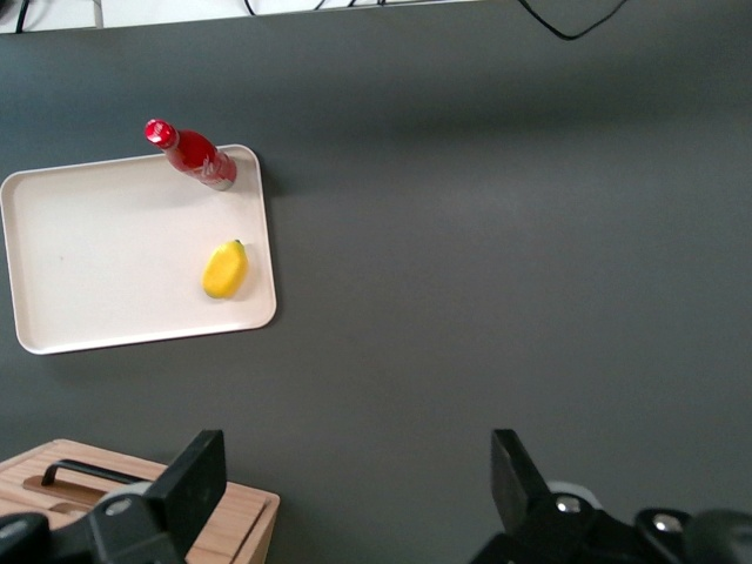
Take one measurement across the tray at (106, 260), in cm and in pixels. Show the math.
Physical span ≈ 37.2 cm
Opposite edges: (9, 265), (266, 234)
Apparent span = √((266 − 9)² + (265 − 234)²) = 259 px
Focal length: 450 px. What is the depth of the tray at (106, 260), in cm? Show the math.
Depth = focal length × physical span / apparent span = 450 × 37.2 / 259 = 64.6 cm
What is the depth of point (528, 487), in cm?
10.5
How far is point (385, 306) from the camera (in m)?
0.660
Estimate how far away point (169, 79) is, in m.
0.662
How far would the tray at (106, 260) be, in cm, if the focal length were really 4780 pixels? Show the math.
Depth = focal length × physical span / apparent span = 4780 × 37.2 / 259 = 686.5 cm
